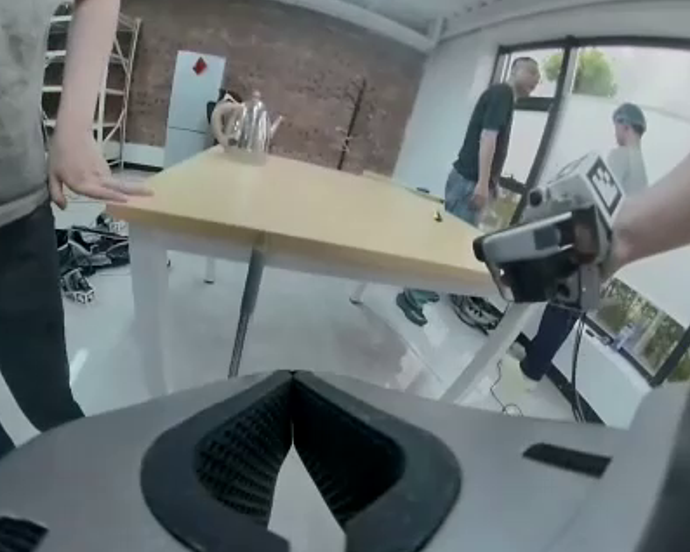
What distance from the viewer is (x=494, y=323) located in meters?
1.825

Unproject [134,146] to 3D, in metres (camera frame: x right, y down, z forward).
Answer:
(-2.583, -1.624, 2.370)

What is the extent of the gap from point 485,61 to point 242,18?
2802 millimetres

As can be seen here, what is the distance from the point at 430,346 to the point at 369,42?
11.421 ft

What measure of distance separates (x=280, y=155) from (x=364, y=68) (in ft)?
5.149

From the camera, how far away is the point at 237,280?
1.396 m

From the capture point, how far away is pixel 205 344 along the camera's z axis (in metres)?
0.955

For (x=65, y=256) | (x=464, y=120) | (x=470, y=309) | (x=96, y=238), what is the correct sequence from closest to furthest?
(x=65, y=256), (x=96, y=238), (x=470, y=309), (x=464, y=120)

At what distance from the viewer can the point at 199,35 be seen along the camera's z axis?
198.5 cm

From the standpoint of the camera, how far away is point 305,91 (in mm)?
2737

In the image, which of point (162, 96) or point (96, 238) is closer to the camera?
point (96, 238)

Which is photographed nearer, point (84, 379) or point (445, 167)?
point (84, 379)

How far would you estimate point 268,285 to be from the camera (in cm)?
146.8

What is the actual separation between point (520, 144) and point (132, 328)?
330.7 centimetres

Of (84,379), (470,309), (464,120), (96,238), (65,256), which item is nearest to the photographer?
(84,379)

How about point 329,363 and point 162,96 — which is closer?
point 329,363

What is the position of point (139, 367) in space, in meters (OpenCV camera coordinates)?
(-0.707, 0.350, 0.738)

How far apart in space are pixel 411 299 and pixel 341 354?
0.756 meters

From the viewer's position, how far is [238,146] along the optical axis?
28.65 inches

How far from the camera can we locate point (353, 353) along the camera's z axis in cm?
124.3

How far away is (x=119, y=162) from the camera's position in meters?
2.320

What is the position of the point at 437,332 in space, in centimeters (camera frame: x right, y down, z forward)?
(57.0, 34.8, 163.3)

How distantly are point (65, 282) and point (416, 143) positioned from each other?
150.27 inches
